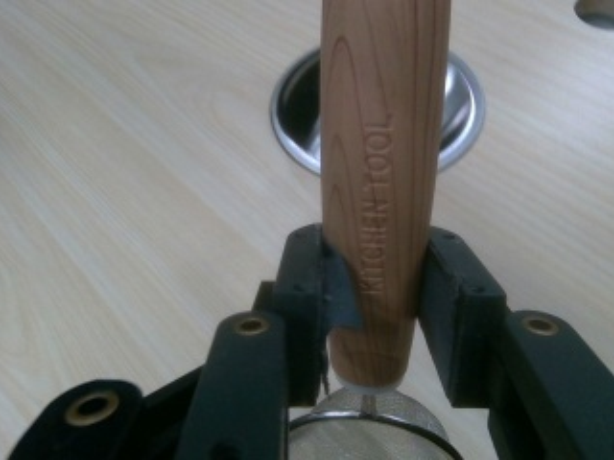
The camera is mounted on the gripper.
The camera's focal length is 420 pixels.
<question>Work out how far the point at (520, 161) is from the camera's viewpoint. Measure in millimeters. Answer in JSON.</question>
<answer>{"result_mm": 253}</answer>
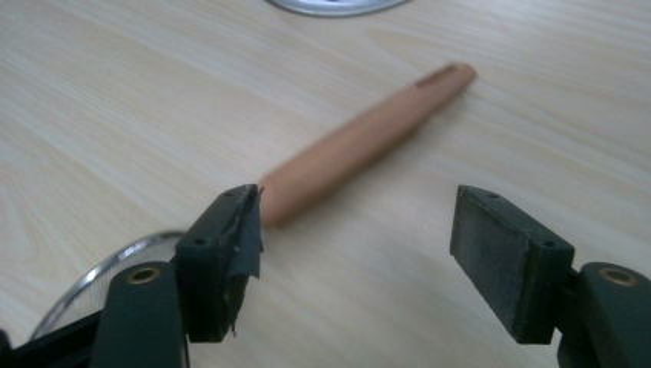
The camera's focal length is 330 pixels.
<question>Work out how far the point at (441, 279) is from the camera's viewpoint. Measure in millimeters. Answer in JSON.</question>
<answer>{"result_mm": 134}</answer>
